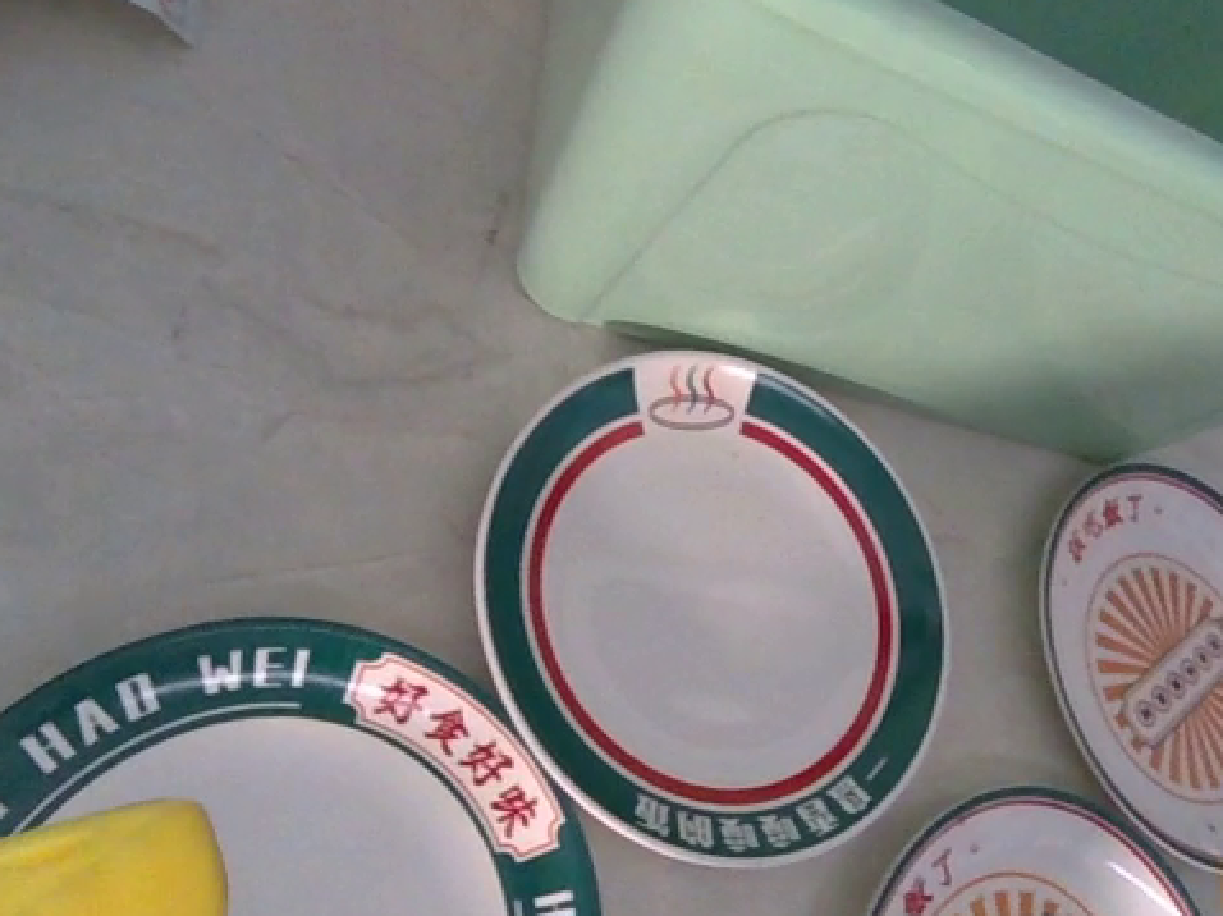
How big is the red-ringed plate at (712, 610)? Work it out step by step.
True size ≈ 17.9 cm
Edges: (592, 374), (829, 848)
Apparent size = √((829 - 592)² + (848 - 374)²) = 530 px
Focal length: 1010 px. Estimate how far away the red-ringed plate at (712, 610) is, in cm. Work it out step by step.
Depth = focal length · true size / apparent size = 1010 · 17.9 / 530 = 34.1 cm
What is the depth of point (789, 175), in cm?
28.3
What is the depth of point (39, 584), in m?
0.271
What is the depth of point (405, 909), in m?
0.283
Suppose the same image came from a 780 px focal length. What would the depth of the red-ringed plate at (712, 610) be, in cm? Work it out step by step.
Depth = focal length · true size / apparent size = 780 · 17.9 / 530 = 26.3 cm
